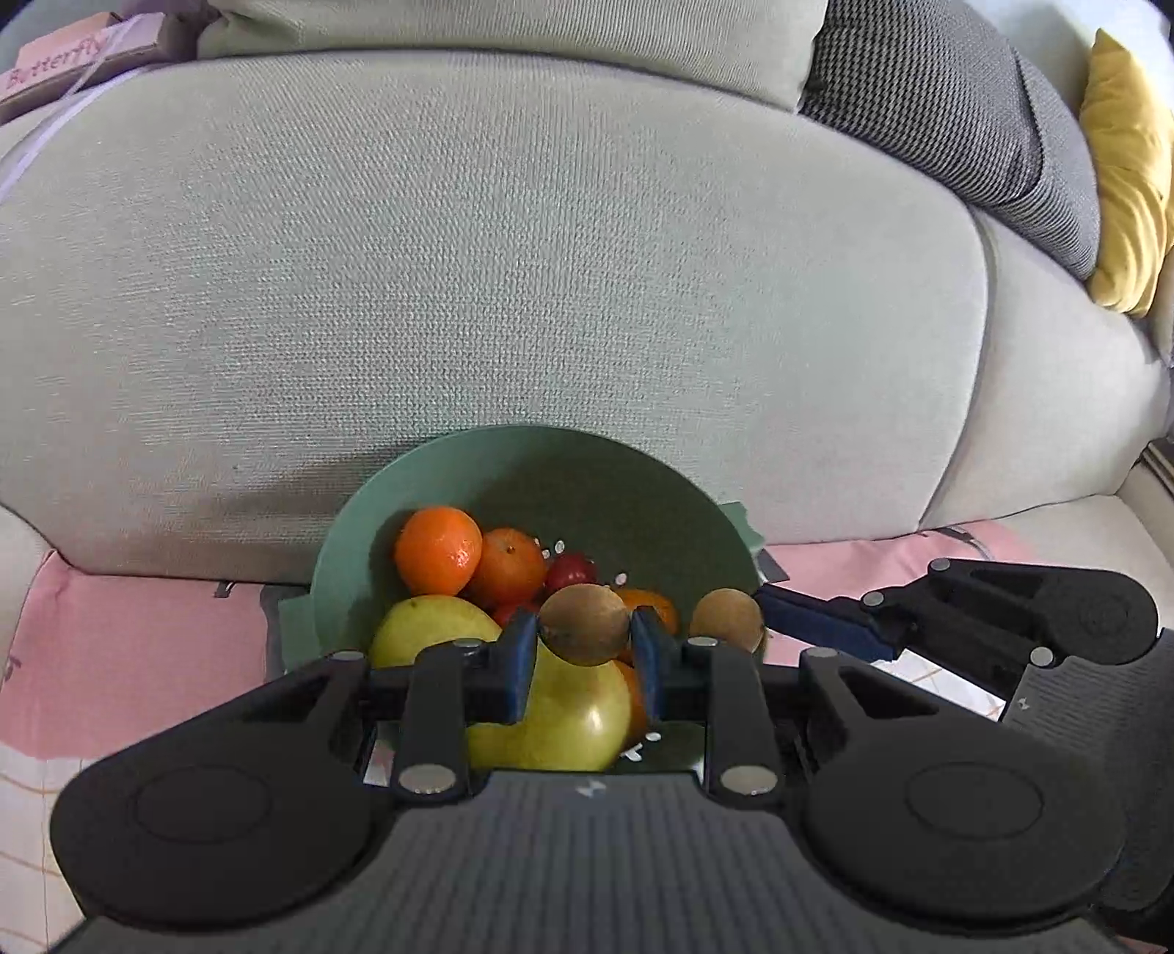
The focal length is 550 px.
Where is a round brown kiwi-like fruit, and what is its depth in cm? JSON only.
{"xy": [585, 624], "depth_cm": 13.9}
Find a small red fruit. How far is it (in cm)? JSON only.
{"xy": [571, 569], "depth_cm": 30.1}
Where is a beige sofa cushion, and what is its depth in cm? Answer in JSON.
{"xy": [513, 257], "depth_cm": 25.2}
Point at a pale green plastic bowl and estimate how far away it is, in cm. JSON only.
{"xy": [557, 470], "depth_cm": 30.0}
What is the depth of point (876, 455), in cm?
39.3
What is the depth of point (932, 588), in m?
0.150
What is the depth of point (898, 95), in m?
0.298
